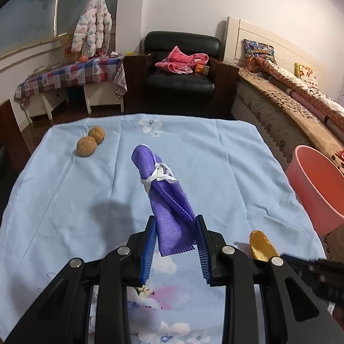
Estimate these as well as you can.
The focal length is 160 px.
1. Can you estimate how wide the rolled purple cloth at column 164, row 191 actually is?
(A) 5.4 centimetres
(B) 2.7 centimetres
B
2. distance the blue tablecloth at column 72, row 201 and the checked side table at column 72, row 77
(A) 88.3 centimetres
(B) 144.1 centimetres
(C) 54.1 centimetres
B
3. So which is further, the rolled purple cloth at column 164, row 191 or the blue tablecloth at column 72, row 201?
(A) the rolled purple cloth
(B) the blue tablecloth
B
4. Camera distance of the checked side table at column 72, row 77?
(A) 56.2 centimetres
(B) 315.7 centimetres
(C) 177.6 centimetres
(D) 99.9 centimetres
D
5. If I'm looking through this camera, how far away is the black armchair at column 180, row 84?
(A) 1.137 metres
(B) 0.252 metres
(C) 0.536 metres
A
